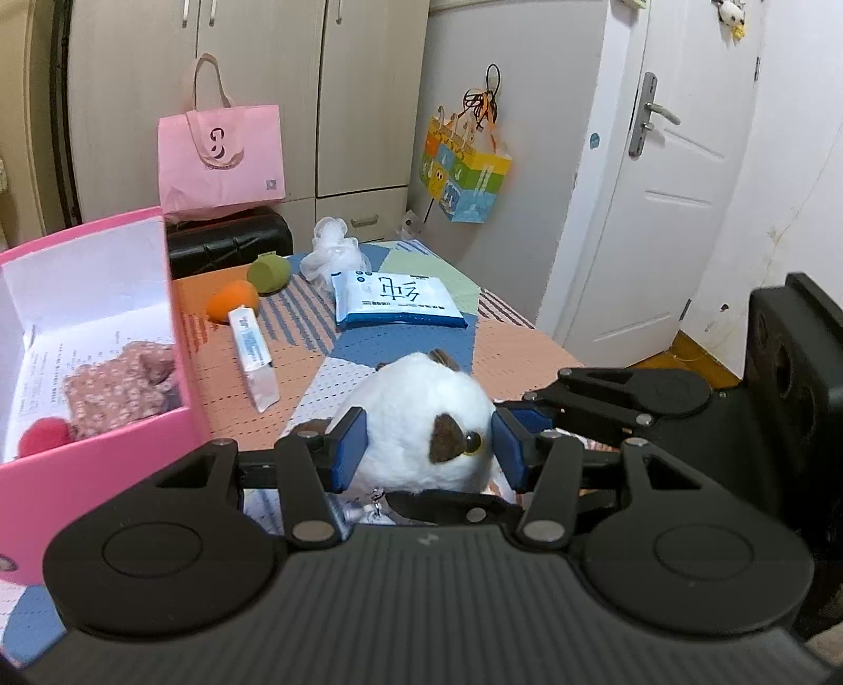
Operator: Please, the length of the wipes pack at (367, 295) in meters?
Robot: 0.118
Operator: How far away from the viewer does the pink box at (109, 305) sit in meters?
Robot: 0.309
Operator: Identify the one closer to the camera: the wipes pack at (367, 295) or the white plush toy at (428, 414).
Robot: white plush toy
